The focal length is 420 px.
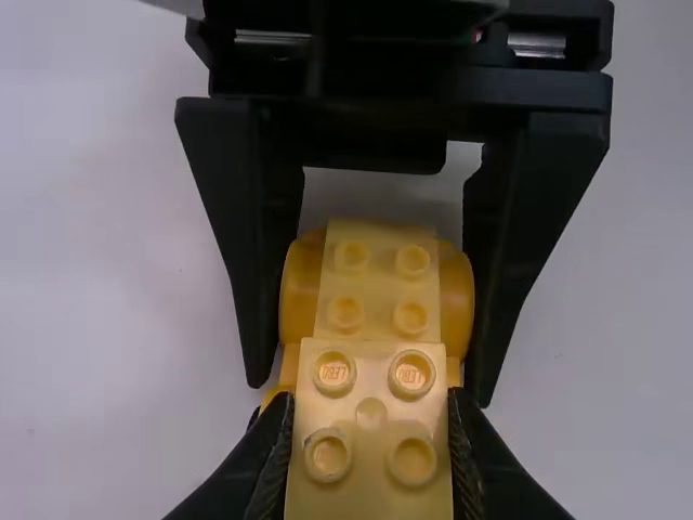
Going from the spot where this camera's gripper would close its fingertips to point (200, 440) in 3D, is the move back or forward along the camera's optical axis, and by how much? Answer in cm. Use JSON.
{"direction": "forward", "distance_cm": 3.2}

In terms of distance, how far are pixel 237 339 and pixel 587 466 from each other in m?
0.117

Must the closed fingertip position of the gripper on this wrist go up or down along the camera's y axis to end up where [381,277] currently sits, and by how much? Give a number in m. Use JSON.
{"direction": "up", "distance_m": 0.031}

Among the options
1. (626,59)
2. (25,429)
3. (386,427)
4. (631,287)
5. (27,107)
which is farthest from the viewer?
(626,59)

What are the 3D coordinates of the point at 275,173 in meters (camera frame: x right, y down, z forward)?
(-0.021, -0.023, 0.109)

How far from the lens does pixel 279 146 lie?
0.109 meters

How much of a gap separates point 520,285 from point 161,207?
0.455 feet

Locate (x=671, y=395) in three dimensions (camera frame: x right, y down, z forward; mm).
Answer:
(105, 44, 139)

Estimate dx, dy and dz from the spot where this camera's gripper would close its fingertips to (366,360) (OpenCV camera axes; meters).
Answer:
(0.002, -0.013, 0.002)

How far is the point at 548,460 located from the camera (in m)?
0.127

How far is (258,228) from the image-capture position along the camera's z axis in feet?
0.345

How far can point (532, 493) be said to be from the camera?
56 mm

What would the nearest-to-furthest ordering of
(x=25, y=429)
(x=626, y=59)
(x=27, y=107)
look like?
1. (x=25, y=429)
2. (x=27, y=107)
3. (x=626, y=59)

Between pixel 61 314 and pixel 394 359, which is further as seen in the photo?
pixel 61 314

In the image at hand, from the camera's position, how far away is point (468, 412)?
8.1 centimetres

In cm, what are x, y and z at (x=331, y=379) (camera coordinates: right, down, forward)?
(-0.5, 2.6, 9.5)

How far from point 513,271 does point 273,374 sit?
81 millimetres

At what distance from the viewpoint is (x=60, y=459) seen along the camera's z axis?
0.123 m

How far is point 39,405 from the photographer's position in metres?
0.130

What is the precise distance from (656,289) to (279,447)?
0.502 ft

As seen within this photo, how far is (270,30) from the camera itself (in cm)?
9.6

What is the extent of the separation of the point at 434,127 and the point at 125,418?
0.409 feet

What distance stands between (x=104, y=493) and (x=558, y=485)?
131 millimetres

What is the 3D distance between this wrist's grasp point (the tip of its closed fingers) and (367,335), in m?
0.019

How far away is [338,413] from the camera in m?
0.092

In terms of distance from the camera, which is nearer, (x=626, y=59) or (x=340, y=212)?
(x=340, y=212)
